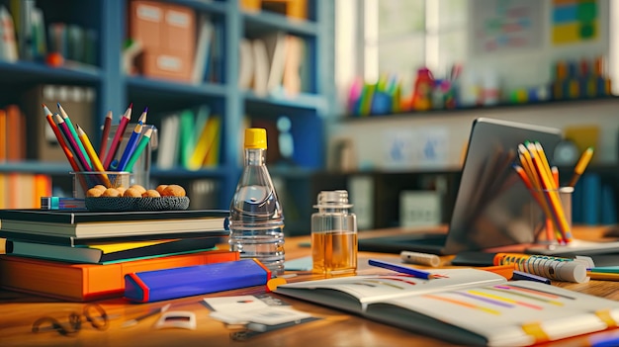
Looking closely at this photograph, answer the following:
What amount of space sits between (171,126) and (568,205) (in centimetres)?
245

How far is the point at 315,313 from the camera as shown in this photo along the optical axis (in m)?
0.73

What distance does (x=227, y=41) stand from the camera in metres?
3.70

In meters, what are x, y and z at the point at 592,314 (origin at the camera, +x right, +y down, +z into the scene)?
(0.28, 0.14, 0.67)

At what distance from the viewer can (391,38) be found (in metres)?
4.44

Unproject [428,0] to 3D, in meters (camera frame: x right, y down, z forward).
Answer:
(0.75, -1.08, 4.29)

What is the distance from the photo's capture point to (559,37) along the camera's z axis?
3641mm

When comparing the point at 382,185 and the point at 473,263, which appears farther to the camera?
the point at 382,185

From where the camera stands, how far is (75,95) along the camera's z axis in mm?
3045

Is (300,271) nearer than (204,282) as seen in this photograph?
No

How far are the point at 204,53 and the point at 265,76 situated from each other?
462 millimetres

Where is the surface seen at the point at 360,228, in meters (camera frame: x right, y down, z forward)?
(0.30, 0.33, 4.03)

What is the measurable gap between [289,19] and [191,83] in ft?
2.93

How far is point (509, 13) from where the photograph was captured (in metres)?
3.83

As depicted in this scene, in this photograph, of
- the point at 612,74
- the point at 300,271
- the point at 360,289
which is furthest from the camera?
the point at 612,74

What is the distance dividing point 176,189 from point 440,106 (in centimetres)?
321

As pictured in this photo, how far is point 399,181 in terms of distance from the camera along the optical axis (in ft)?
13.2

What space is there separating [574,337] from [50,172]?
9.03 feet

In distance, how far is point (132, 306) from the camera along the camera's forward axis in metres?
0.77

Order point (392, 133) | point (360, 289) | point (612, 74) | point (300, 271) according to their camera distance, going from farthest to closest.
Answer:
1. point (392, 133)
2. point (612, 74)
3. point (300, 271)
4. point (360, 289)

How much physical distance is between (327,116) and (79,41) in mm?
1833

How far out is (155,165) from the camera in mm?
3465

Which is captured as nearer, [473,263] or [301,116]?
[473,263]
